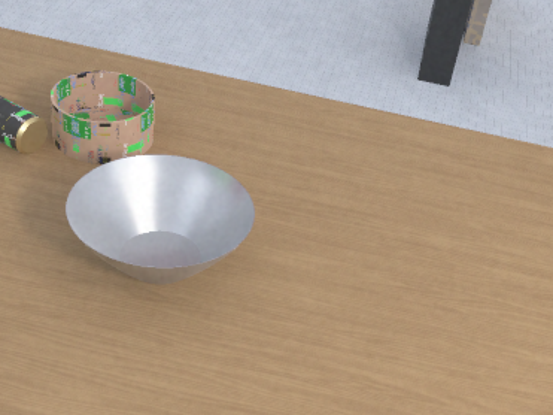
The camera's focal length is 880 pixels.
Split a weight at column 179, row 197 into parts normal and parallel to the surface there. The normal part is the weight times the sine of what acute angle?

About 39°

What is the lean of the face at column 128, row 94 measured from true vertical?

About 0°

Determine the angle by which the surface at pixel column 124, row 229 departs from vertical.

About 42°

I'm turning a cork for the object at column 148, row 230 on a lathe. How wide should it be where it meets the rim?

About 204 millimeters

